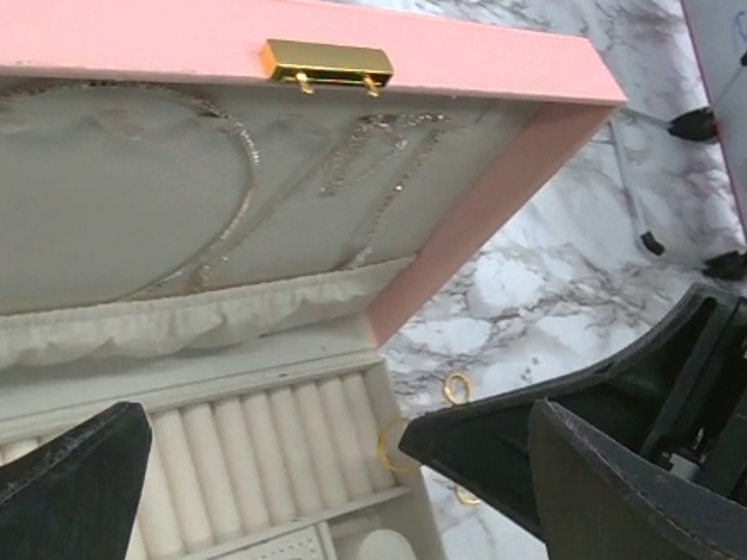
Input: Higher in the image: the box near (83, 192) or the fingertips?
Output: The box near (83, 192).
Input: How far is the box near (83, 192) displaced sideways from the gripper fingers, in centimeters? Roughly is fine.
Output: 7 cm to the left.
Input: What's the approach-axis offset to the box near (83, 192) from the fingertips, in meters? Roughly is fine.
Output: 0.07 m.
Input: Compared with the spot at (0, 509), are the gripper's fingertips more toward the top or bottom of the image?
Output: Top.
